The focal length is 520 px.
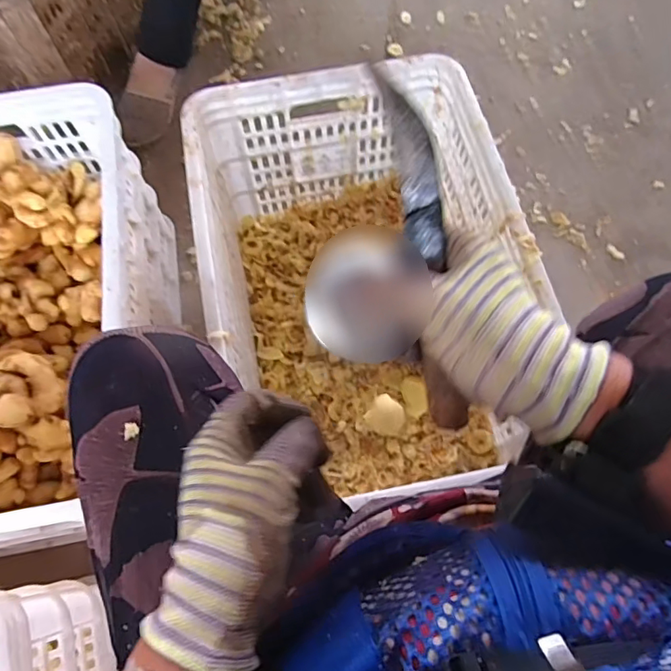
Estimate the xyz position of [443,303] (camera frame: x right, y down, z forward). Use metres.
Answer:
(0.054, -0.016, 0.254)

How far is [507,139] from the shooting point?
0.94 meters

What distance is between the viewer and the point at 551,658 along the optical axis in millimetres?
168

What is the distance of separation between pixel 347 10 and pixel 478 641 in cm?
116.5

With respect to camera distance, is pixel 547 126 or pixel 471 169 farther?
pixel 547 126

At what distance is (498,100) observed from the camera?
0.97 meters

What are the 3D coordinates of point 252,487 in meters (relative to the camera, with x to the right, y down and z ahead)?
(-0.041, 0.075, 0.254)

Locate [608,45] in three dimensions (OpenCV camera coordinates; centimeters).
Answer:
(53.5, -56.9, 101.0)

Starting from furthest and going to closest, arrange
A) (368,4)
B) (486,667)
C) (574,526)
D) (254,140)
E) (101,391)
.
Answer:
(368,4), (254,140), (101,391), (574,526), (486,667)

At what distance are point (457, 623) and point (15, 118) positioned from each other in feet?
2.50

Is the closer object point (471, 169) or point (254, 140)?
point (471, 169)

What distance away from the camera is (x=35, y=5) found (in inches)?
31.33

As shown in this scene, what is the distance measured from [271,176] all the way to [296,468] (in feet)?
2.00

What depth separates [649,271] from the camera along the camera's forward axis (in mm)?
866

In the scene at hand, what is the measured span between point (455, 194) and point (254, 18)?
66.5 centimetres

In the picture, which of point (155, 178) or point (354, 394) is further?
point (155, 178)

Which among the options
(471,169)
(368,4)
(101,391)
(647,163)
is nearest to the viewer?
(101,391)

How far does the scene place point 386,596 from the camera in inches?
10.10

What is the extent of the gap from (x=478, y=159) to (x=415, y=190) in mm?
389

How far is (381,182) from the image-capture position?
2.706ft

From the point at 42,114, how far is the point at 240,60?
47.9 cm

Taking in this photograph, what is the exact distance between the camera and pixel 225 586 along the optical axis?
0.24 meters

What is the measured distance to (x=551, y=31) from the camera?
1027 mm
